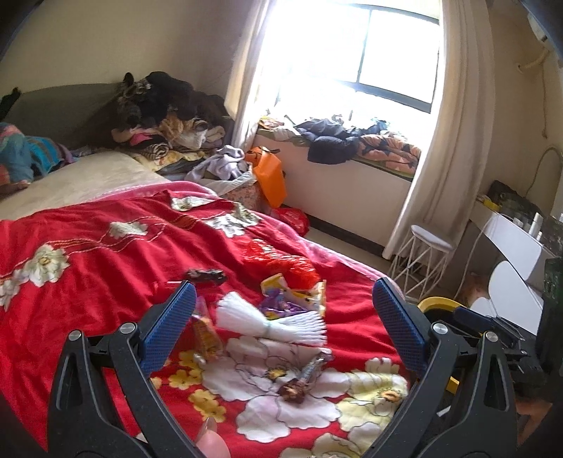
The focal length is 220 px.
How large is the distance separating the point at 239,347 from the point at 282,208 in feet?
5.12

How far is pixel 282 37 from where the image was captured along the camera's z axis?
64.45 inches

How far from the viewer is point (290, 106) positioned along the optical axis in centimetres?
215.1

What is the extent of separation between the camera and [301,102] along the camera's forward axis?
217.3 centimetres

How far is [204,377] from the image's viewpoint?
0.19 meters

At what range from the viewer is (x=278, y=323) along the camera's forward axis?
26.3 centimetres

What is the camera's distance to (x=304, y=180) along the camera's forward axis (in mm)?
1799

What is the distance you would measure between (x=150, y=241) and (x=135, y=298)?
189mm

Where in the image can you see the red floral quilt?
[88,260]

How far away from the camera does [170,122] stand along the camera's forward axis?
4.481ft

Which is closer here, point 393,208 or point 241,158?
point 393,208

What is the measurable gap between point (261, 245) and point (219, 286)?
125 millimetres

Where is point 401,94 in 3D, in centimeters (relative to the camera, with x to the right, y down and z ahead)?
(126.0, -136.0, 171.5)

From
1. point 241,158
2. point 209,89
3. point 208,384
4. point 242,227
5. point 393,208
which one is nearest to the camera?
point 208,384

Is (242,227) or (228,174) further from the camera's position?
(228,174)

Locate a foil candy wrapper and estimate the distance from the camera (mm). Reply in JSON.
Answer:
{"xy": [302, 378], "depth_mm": 206}

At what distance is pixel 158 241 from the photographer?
16.05 inches

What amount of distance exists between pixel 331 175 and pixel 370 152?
0.36 meters

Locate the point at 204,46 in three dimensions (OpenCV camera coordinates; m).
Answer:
(-0.985, -2.265, 1.929)
